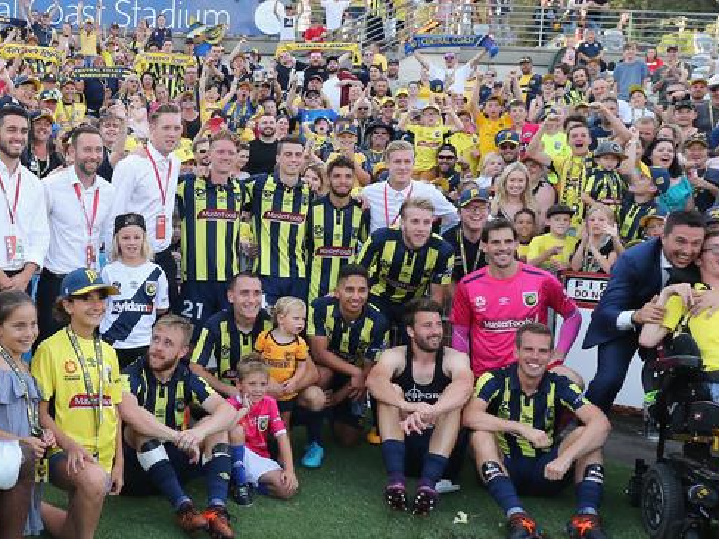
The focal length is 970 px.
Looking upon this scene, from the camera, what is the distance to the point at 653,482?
211 inches

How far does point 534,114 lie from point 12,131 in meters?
9.64

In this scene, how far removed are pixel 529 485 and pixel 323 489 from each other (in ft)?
4.15

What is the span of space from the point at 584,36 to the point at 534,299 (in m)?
14.5

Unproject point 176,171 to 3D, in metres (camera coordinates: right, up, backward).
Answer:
(-1.34, 0.72, -7.02)

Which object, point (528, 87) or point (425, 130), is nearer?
point (425, 130)

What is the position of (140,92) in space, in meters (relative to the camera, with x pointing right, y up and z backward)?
(-3.35, 2.72, -14.69)

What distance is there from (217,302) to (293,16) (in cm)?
1751

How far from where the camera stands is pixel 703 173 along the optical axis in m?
9.95

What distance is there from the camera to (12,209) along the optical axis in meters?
5.94

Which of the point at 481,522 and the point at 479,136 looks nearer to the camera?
the point at 481,522

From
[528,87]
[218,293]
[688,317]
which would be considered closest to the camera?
[688,317]

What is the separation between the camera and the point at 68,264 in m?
6.36

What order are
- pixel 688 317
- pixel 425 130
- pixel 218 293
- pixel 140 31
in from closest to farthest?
1. pixel 688 317
2. pixel 218 293
3. pixel 425 130
4. pixel 140 31

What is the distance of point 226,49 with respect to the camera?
22.0 m

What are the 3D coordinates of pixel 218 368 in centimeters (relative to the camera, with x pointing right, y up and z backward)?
(-94, -66, -642)

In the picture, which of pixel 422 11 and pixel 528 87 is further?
pixel 422 11

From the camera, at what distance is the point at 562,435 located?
19.9 feet

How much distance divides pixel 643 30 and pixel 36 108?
19014mm

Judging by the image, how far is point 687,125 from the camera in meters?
11.9

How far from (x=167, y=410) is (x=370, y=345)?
169 cm

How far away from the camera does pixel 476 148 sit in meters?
12.5

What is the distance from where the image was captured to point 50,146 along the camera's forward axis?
9.15 meters
